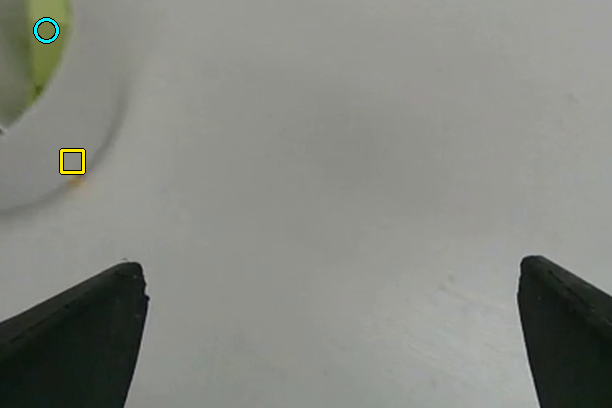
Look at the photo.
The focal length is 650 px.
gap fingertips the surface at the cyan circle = 26.4 centimeters
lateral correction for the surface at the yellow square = Left
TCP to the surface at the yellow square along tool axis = 17.3 centimeters
